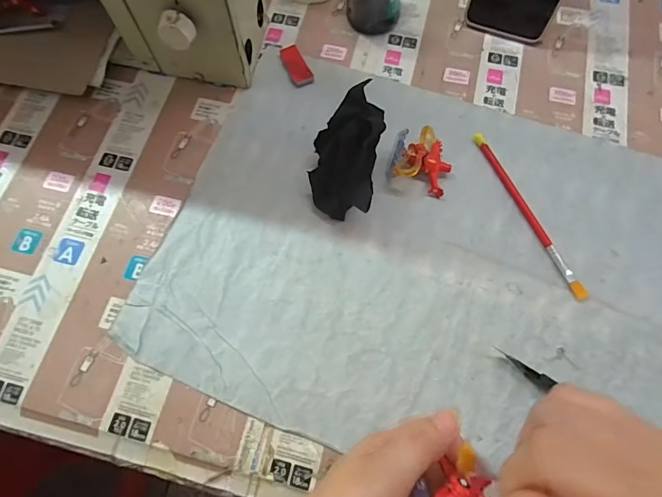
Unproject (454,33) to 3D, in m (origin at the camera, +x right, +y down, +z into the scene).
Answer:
(0.120, -0.209, 0.391)

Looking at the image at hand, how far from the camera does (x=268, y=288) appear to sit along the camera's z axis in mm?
306

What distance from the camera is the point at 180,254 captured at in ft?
1.036

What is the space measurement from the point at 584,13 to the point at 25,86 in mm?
537

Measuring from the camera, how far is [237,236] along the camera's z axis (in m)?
0.321

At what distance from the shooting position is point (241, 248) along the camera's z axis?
318mm

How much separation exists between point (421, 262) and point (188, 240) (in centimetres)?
18.5

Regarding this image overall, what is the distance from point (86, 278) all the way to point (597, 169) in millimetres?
424

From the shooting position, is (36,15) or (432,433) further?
(36,15)

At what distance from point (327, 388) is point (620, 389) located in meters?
0.204

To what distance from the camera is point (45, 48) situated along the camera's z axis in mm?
372

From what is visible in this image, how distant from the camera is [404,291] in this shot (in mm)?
305

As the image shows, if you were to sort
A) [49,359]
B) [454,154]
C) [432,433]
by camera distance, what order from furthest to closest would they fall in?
[454,154]
[49,359]
[432,433]

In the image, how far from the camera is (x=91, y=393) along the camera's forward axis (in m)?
0.283

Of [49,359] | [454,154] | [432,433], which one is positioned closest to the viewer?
[432,433]

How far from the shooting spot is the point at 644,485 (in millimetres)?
127

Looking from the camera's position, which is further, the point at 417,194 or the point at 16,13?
the point at 16,13

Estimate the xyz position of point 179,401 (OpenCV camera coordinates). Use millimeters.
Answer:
(-105, 106, 279)

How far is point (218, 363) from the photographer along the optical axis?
11.33 inches

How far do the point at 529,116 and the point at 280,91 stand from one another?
0.732ft

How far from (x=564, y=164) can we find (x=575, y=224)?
0.182 ft

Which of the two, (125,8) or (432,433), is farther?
(125,8)

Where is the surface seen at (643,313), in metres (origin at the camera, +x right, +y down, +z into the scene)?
(0.231, 0.048, 0.298)
